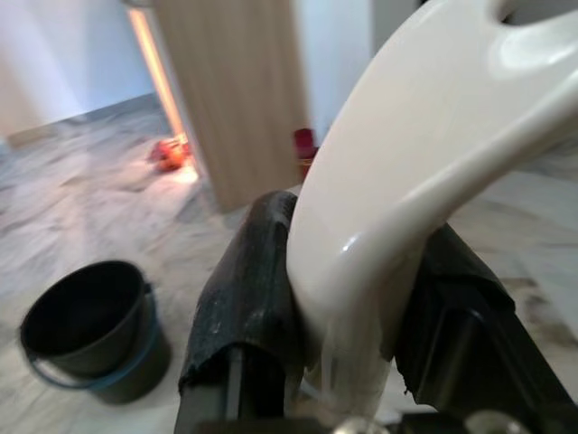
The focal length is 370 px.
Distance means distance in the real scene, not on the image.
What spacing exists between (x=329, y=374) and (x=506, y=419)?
0.035 metres

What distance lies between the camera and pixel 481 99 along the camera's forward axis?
0.057 m

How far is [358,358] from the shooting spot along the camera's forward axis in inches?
2.67

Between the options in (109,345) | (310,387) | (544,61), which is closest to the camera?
(544,61)

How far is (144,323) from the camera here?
0.894m

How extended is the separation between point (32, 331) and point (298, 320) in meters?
1.069

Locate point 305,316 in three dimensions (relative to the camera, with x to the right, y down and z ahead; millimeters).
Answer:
(3, 17, 61)

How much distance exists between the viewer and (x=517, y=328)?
0.071 meters

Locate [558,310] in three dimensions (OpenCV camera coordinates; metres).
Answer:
(0.689, 0.249, 0.941)

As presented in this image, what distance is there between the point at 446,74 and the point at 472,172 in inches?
0.69

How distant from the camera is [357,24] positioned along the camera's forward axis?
3.147 ft

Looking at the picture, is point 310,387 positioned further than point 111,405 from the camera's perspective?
No

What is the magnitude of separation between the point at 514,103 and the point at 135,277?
3.286 feet

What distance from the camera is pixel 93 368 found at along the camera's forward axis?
0.845m

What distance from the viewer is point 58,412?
0.960 meters

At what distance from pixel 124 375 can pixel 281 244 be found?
984 mm

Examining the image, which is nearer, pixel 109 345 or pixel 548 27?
pixel 548 27

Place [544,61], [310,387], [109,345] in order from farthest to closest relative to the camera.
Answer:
[109,345] → [310,387] → [544,61]

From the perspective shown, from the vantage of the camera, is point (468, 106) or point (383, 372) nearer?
point (468, 106)

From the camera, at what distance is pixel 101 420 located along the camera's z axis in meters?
0.925

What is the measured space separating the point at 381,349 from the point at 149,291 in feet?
3.089

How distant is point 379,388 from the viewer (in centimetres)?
8.4

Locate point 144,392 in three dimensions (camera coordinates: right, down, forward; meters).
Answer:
(-0.380, 0.467, 0.951)
